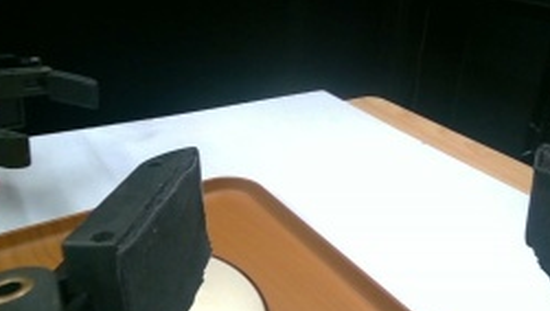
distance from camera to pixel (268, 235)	37.1 cm
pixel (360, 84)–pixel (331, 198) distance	122.7 cm
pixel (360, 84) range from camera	159.6 cm
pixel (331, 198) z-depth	42.6 cm
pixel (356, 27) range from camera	149.9 cm
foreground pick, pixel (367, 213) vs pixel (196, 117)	pixel (367, 213)
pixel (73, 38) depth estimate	107.0 cm
